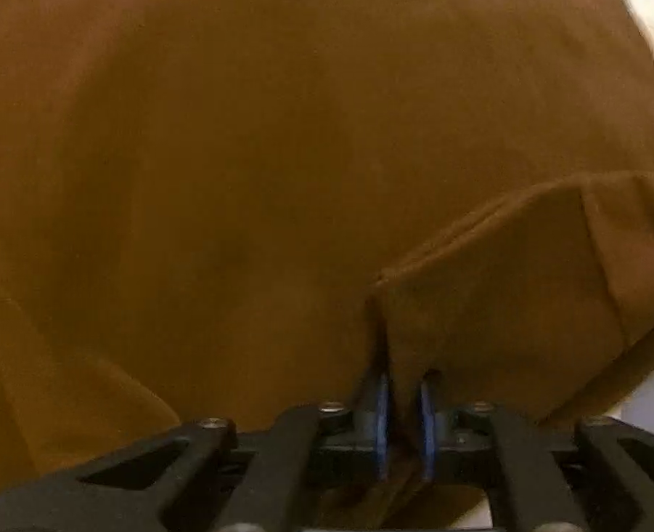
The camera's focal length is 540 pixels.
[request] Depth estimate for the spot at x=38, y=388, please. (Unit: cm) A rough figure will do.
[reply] 13 centimetres.
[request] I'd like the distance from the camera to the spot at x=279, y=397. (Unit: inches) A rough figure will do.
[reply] 6 inches.
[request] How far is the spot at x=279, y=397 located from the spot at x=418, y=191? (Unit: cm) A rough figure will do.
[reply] 8 centimetres.
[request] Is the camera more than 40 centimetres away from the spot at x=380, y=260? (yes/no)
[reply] No.
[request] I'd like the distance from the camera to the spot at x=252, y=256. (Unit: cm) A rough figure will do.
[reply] 16 centimetres.
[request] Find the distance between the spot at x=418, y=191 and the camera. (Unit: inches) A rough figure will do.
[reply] 7 inches.
